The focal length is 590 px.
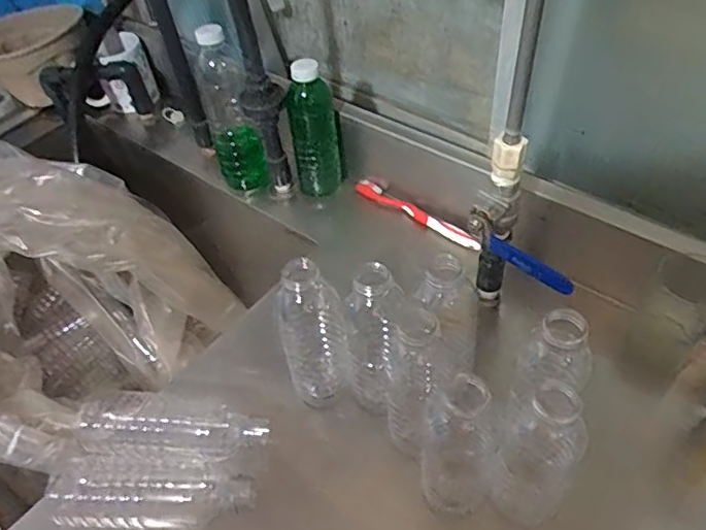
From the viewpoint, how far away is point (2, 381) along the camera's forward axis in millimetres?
707

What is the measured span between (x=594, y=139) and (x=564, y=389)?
0.339m

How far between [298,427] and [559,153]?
41.8cm

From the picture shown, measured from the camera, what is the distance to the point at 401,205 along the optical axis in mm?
752

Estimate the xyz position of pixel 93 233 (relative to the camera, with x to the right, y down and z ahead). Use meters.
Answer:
(-0.342, -0.041, 0.778)

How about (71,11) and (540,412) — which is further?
(71,11)

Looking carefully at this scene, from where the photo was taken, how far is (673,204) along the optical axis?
626 mm

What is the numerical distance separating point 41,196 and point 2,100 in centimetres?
27.3

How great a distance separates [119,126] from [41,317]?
0.354m

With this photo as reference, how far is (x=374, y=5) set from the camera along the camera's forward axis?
77.1 centimetres

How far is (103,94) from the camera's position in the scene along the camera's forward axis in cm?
97.6

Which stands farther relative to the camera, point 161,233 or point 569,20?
point 161,233

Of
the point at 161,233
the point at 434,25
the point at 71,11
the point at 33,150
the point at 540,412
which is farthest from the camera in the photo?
the point at 33,150

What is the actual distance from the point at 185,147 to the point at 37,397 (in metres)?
0.464

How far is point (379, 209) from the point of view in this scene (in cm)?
77.4

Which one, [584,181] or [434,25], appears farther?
[434,25]

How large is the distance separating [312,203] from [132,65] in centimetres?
39.9

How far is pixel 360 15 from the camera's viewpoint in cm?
80.3

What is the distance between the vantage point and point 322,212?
0.821 metres

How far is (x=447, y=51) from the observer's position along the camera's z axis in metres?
0.740

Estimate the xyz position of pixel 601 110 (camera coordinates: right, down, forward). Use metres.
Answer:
(0.260, -0.161, 0.620)

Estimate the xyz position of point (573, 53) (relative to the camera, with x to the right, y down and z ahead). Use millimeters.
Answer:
(224, -215, 602)

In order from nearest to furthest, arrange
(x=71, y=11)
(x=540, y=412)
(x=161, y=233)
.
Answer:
(x=540, y=412) < (x=161, y=233) < (x=71, y=11)
